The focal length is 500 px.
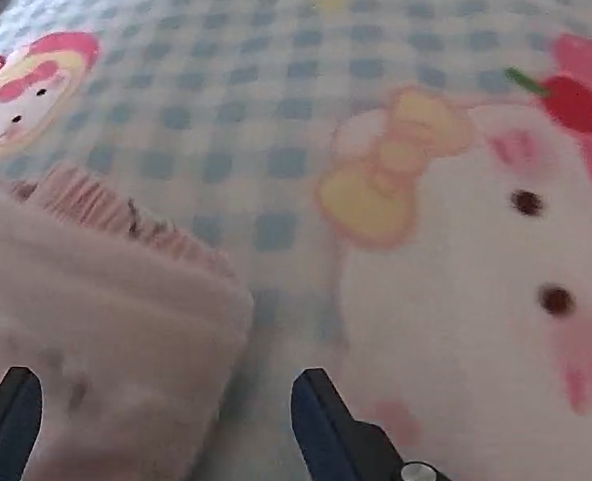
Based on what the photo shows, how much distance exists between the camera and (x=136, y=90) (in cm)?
22.0

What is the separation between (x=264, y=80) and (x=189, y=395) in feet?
0.449

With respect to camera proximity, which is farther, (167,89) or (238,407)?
(167,89)

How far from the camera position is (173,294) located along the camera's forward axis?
13.2cm

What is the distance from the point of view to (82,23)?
0.919 feet

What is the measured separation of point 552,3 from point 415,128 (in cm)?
12.5

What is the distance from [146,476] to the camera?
0.367 ft

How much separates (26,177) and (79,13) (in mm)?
158

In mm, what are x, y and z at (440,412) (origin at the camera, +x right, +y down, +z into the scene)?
(39, 42, 119)

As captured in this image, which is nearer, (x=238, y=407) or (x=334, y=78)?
(x=238, y=407)

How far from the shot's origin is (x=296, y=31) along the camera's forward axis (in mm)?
222

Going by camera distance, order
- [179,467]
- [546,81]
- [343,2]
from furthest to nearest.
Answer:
[343,2] > [546,81] > [179,467]

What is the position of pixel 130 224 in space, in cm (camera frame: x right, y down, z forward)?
(-5.3, -0.5, 15.2)

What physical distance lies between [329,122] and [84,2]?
233mm

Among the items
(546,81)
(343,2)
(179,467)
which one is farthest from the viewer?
(343,2)

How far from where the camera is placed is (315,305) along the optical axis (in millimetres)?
142

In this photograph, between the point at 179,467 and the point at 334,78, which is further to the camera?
the point at 334,78

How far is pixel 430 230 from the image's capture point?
0.490 feet

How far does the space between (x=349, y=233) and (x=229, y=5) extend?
0.166m

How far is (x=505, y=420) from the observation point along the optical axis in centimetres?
11.4

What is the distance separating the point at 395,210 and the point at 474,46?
97 mm

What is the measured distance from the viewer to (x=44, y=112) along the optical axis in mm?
228

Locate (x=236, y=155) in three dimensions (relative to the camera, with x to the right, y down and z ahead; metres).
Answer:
(-0.022, -0.032, 0.182)
